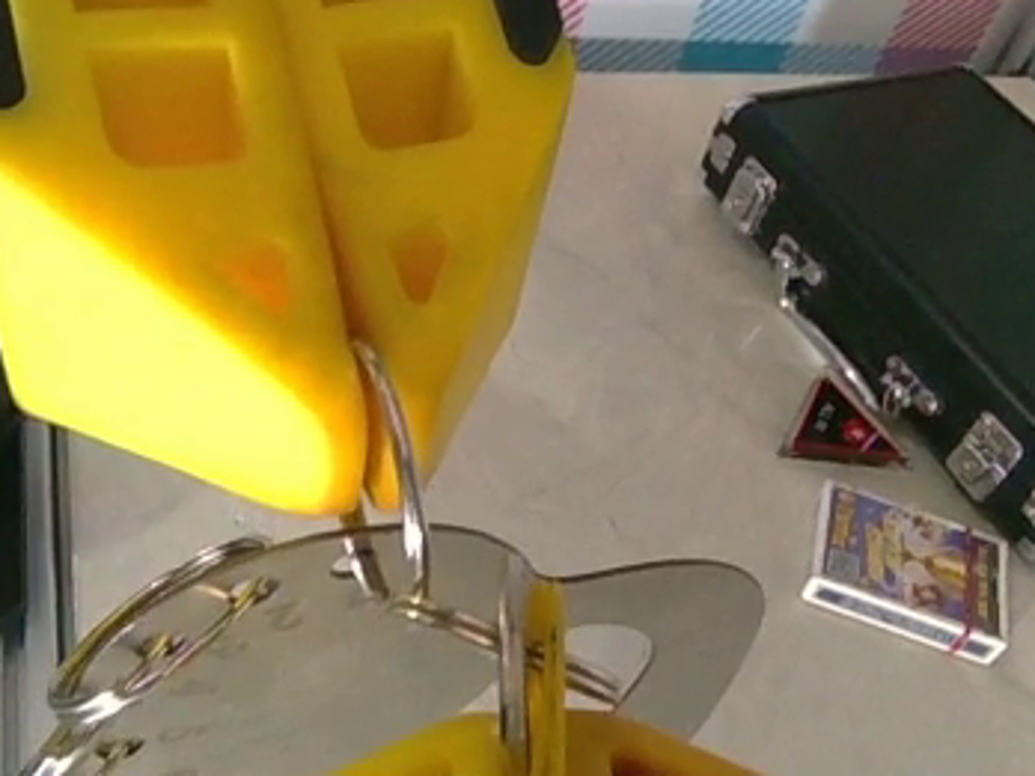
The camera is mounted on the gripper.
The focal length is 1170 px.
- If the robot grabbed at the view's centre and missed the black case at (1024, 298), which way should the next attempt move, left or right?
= right
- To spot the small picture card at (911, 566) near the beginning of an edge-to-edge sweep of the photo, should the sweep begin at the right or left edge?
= right
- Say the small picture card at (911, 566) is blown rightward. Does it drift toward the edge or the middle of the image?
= the edge
